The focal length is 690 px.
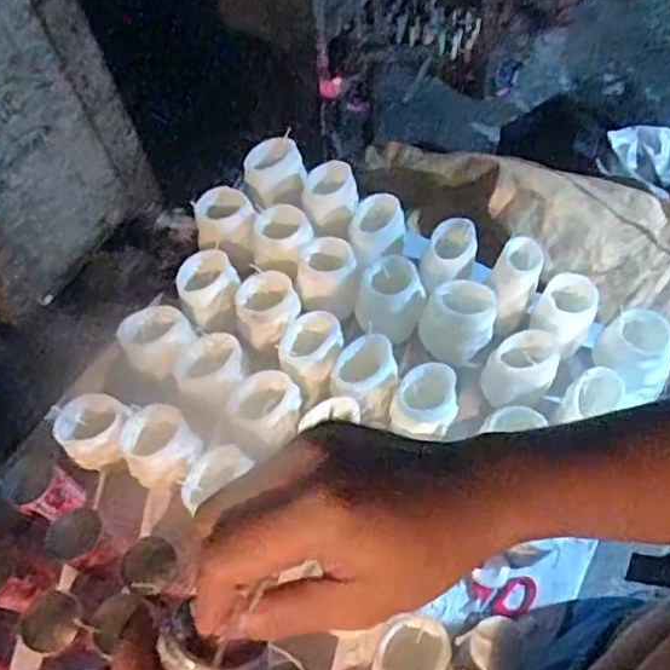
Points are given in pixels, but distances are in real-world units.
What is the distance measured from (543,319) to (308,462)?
55.1 centimetres

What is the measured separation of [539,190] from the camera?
40.80 inches

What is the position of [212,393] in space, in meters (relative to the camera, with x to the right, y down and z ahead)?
(-0.137, 0.065, 0.798)

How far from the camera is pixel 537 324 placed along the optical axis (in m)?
0.794

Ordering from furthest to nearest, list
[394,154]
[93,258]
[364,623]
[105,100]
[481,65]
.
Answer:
[481,65] > [394,154] > [93,258] > [105,100] > [364,623]

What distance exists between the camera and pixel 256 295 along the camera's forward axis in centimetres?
81.3

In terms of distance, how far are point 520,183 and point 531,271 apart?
0.300m

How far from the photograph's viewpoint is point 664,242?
40.21 inches

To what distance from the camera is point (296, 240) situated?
834 millimetres

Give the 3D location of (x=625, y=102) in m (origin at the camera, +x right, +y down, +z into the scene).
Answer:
(0.879, -0.704, 1.988)

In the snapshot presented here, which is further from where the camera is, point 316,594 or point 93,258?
point 93,258

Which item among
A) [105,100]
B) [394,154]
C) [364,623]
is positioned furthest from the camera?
[394,154]

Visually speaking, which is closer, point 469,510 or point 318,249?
point 469,510

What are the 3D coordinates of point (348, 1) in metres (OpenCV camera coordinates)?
(0.023, -0.541, 1.094)

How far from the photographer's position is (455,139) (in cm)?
183.5

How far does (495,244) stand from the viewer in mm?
1090

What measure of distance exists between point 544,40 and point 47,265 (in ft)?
5.605

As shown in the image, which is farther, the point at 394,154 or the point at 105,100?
the point at 394,154

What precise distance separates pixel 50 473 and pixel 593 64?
2042mm

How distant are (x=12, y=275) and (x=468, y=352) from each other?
1.721 feet

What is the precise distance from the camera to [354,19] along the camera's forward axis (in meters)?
1.145

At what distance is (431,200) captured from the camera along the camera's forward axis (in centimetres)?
117.4
